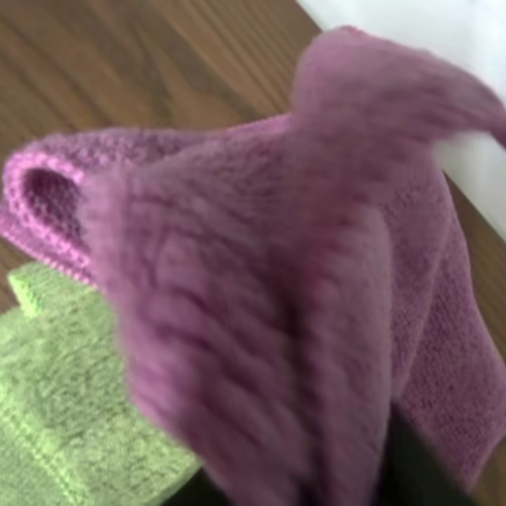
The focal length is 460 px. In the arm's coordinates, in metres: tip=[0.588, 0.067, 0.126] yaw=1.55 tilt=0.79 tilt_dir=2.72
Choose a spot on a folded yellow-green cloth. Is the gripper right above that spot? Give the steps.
Folded yellow-green cloth: at (34, 408)
Going straight down, the gripper lands at: (214, 392)
Gap right in the image: about -0.062 m
Gap up in the image: about -0.001 m
Image right, in the arm's axes = (cos(yaw), sin(yaw)) = (cos(1.55), sin(1.55)) = (0.021, 1.000)
Image up, in the arm's axes = (-sin(yaw), cos(yaw)) = (-1.000, 0.021)
Move = gap right * image right + gap up * image up = -0.062 * (0.021, 1.000) + (-0.001) * (-1.000, 0.021) = (0.000, -0.062) m
Goal = tip + move = (0.588, 0.067) + (0.000, -0.062) = (0.588, 0.005) m
Length of the move = sqrt(0.000^2 + (-0.062)^2) = 0.062 m
Lined up (within 0.02 m)? 0.062 >= 0.02, so no
